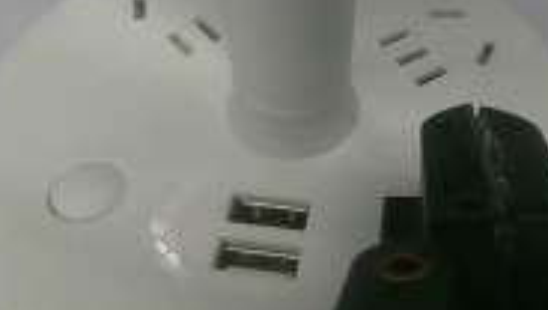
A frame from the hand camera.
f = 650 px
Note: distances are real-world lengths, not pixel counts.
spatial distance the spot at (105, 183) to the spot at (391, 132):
2 inches
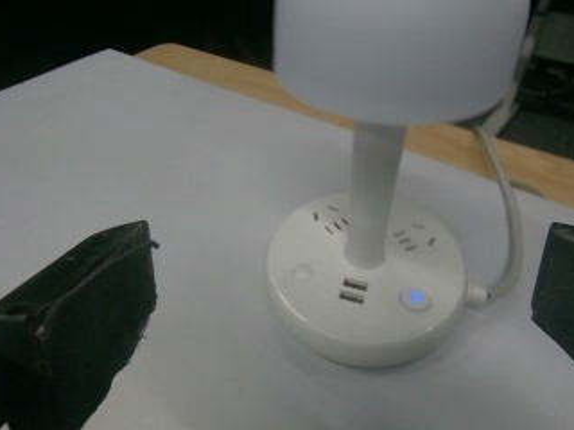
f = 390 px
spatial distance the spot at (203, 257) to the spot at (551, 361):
9 inches
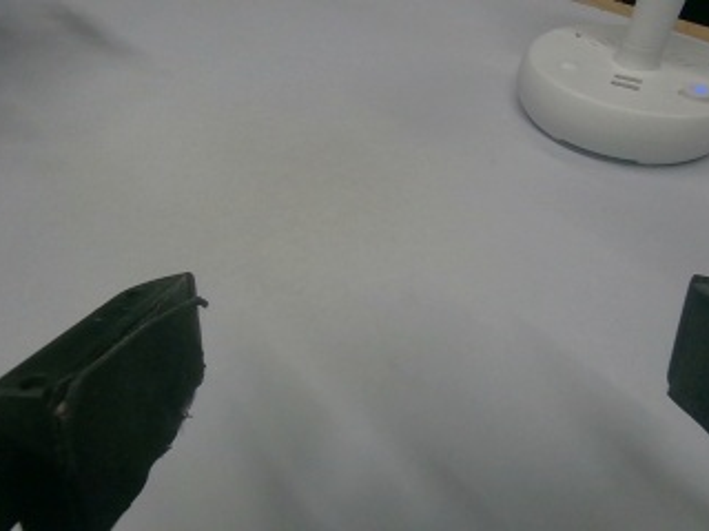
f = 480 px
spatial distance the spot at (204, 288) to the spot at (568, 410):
5 inches
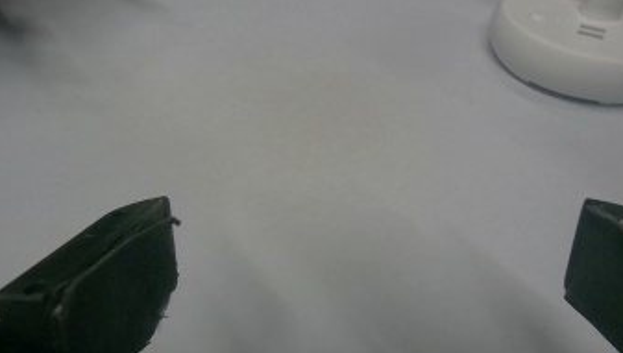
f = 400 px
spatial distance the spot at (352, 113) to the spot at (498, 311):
5 inches
